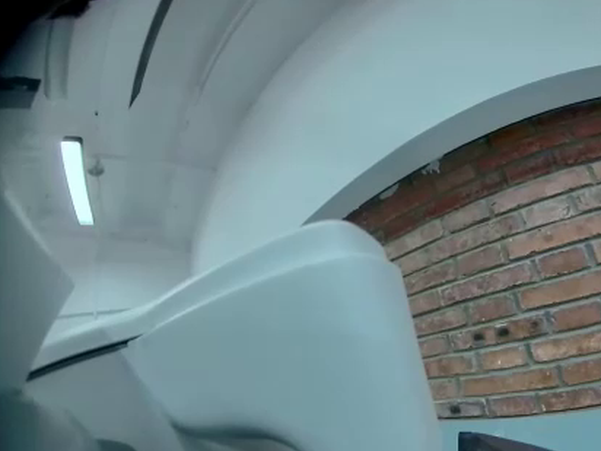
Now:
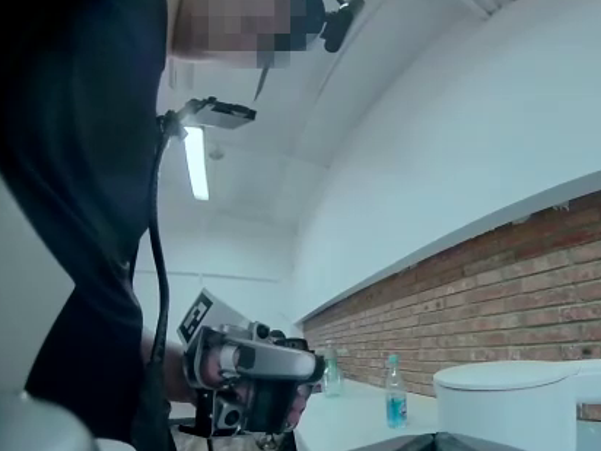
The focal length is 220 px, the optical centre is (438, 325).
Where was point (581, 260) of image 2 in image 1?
[457, 227]
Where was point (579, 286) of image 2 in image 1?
[459, 259]
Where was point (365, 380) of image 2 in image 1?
hidden
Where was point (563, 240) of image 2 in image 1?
[435, 207]
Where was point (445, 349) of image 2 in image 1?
hidden
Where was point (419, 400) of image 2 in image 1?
hidden
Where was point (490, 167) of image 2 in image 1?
[346, 136]
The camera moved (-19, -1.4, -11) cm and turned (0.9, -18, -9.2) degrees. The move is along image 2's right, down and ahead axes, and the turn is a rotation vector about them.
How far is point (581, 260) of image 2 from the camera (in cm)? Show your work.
Match in image 1: (457, 227)
Lens distortion: too large to triangulate
Estimated depth ≈ 58.3 cm
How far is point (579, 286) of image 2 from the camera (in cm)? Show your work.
Match in image 1: (459, 259)
Lens distortion: too large to triangulate
Estimated depth ≈ 58.8 cm
